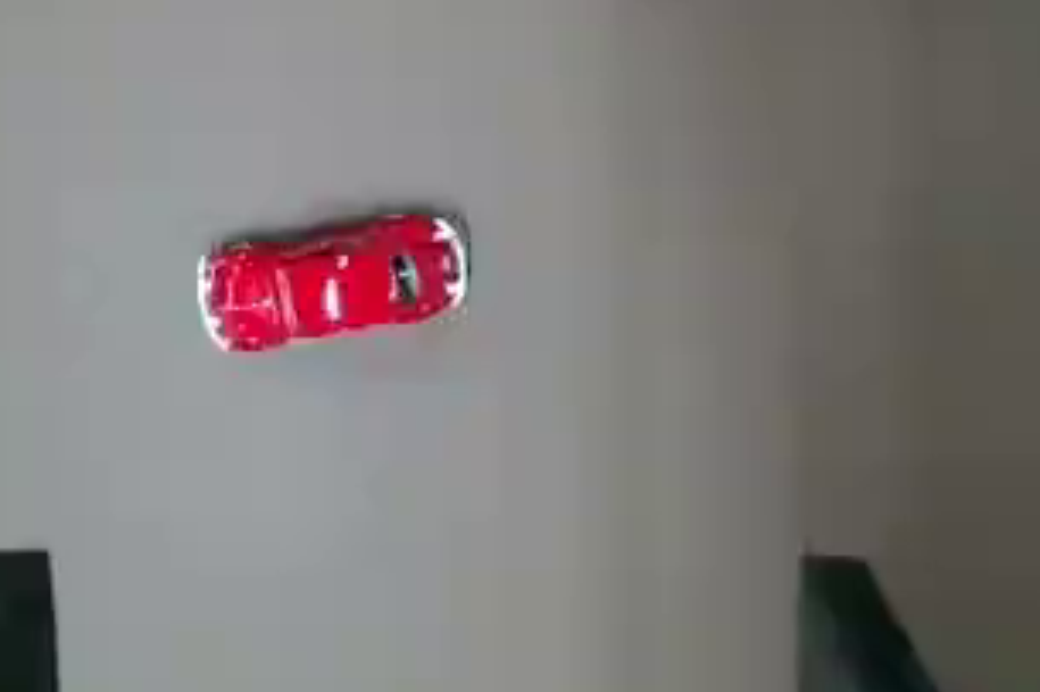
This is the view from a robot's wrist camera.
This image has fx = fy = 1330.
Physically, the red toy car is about 115 millimeters in length.
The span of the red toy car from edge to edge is 42 millimeters.
